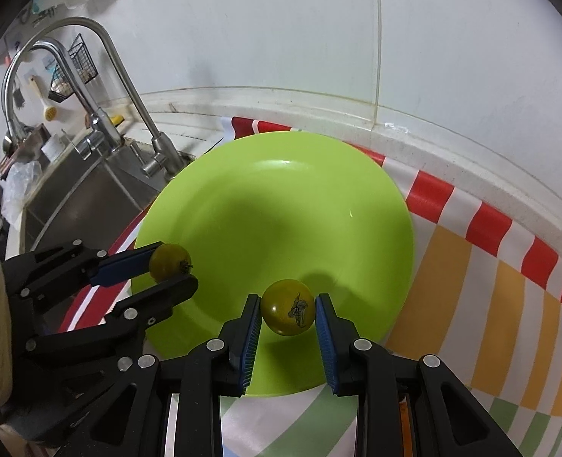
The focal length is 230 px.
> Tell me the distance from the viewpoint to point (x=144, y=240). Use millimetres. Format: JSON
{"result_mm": 179}
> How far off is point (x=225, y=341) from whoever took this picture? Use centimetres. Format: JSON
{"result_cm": 7.8}
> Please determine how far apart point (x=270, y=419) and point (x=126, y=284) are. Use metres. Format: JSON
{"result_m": 0.169}
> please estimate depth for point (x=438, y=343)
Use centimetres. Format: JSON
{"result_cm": 11.4}
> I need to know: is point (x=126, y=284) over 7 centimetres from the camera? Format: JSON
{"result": true}
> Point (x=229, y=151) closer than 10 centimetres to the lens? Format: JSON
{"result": false}
